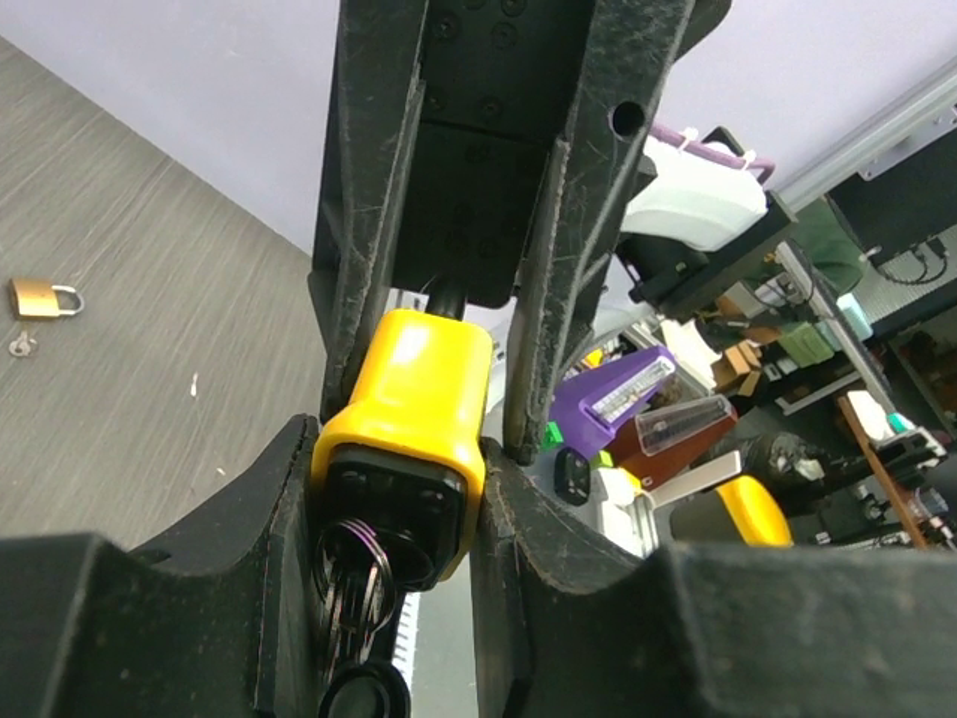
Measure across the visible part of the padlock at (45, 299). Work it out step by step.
Actual size ≈ 5.9 cm
Edge pixels: (11, 299), (82, 299)
Size in the image = 82 − 11 = 71 px
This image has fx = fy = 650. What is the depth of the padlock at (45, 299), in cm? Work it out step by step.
Distance from the camera = focal length × actual size / size in the image = 650 × 5.9 / 71 = 54.0 cm
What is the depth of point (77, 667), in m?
0.033
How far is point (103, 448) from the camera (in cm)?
52.2
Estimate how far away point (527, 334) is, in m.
0.133
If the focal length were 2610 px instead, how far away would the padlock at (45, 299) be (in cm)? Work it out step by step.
Distance from the camera = focal length × actual size / size in the image = 2610 × 5.9 / 71 = 216.9 cm
